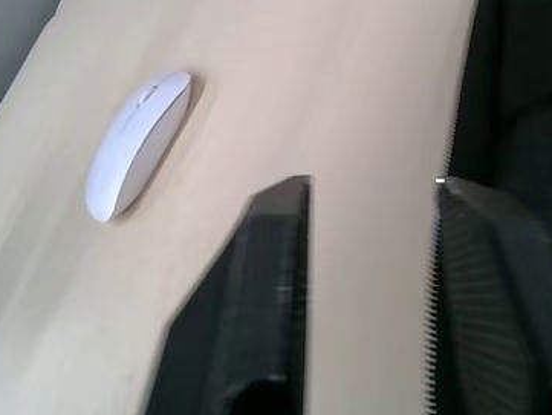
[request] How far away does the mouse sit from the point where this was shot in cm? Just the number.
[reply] 37.0
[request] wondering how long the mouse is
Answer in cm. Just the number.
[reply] 10.9
